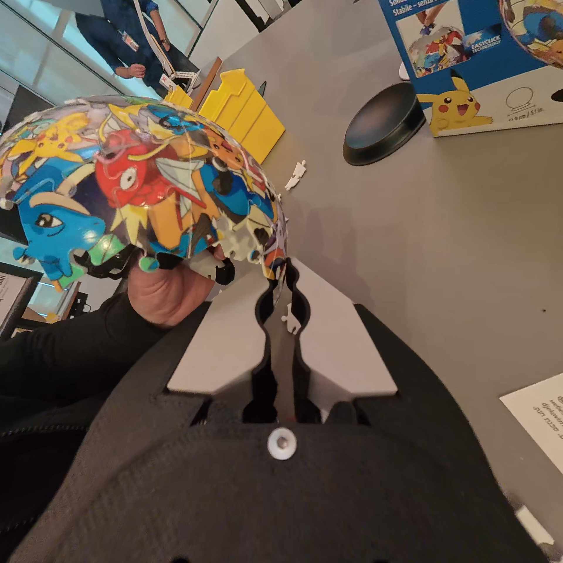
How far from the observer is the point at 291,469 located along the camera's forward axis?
46 millimetres

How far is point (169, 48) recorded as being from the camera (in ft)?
7.04

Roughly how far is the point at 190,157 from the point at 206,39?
523.0cm

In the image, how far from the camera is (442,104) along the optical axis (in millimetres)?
166

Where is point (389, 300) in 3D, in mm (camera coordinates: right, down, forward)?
(79, 14, 173)

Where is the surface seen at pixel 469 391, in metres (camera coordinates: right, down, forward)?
(0.100, 0.058, 0.125)

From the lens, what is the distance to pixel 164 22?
3.41 metres

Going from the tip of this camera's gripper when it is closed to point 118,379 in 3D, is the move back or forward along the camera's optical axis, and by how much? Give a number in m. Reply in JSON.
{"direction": "forward", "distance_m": 0.166}

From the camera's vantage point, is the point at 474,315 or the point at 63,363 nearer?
the point at 474,315

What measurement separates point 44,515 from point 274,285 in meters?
0.10

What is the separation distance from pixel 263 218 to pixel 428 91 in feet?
0.54

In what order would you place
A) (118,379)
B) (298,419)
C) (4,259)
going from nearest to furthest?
(298,419), (118,379), (4,259)

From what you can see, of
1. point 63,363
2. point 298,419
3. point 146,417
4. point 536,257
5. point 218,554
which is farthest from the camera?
point 63,363

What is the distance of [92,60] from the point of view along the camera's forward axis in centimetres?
347.7

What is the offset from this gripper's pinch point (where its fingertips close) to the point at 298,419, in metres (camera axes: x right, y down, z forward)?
(0.013, 0.126, 0.037)

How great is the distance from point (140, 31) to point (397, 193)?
2.97 meters

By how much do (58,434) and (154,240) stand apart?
293 millimetres

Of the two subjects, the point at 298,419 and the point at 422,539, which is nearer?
the point at 422,539

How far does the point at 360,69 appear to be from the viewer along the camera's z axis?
1.026 feet

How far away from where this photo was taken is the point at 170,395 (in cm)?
6.2

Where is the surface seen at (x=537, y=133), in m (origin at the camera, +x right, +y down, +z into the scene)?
(0.158, -0.091, 0.146)

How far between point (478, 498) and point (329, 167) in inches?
11.78

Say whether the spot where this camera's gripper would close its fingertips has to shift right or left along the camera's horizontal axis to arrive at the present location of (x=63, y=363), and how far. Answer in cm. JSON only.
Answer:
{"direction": "left", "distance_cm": 26.3}

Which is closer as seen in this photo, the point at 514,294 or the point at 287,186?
the point at 514,294

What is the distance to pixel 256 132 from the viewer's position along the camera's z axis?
0.39m

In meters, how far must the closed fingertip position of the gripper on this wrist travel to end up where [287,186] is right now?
0.21

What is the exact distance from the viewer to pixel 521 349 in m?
0.12
